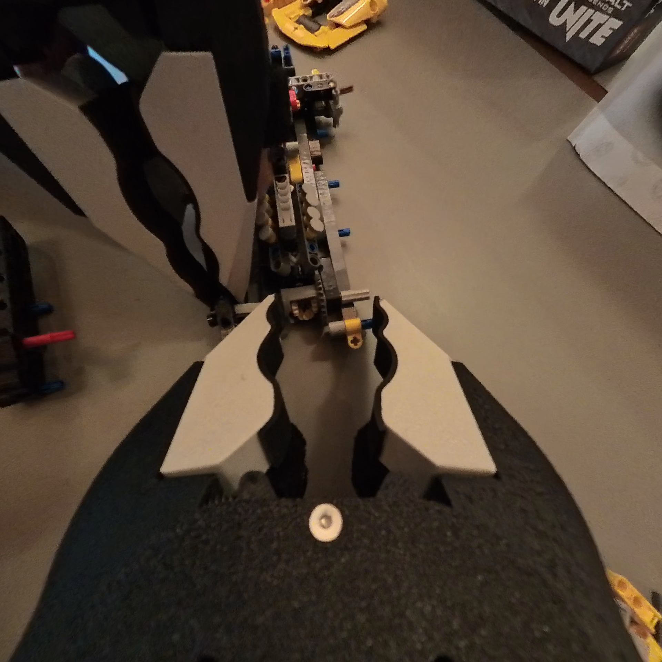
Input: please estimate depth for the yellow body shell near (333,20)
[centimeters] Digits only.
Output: 24.4
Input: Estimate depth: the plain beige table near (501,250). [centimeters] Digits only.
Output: 18.8
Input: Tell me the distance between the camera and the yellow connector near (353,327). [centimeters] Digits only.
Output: 14.0
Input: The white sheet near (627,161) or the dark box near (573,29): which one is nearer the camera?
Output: white sheet
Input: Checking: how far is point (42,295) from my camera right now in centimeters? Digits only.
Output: 16.3
